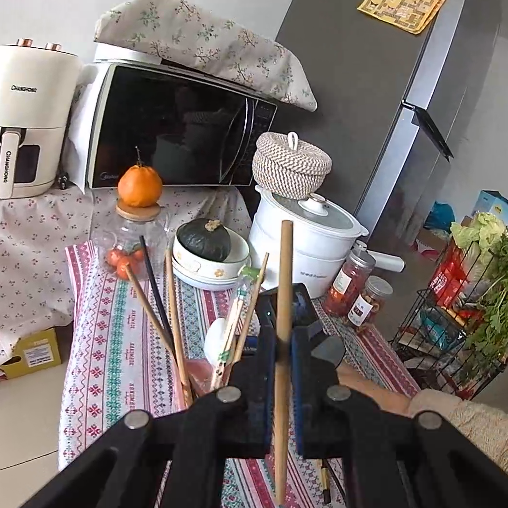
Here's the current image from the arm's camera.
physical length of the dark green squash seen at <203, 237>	10.4 cm.
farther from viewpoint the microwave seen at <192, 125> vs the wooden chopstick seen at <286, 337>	The microwave.
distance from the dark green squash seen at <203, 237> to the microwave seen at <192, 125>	25.7 cm.
